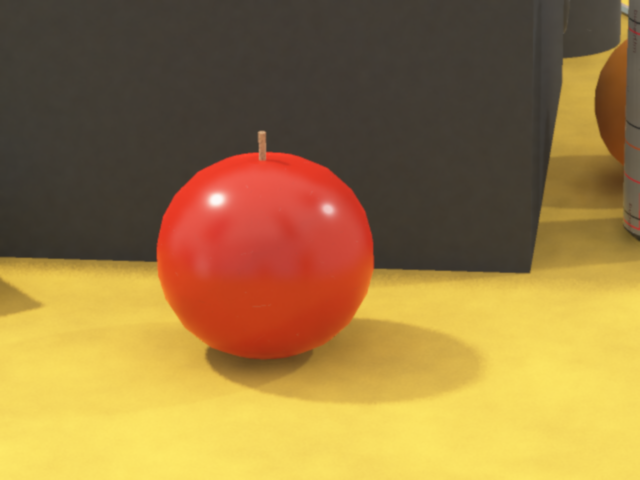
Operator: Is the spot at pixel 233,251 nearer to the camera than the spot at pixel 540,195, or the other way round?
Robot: the spot at pixel 233,251
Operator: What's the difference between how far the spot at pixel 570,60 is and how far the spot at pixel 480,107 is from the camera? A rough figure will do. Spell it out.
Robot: thirty-four centimetres
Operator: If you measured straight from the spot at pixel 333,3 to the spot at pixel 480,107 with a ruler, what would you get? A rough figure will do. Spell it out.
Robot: seven centimetres
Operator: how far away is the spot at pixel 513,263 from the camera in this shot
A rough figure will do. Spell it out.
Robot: ninety-one centimetres
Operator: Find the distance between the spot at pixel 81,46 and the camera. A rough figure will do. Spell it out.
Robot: ninety centimetres
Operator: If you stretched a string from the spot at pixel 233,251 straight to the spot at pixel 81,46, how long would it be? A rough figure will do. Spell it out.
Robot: sixteen centimetres
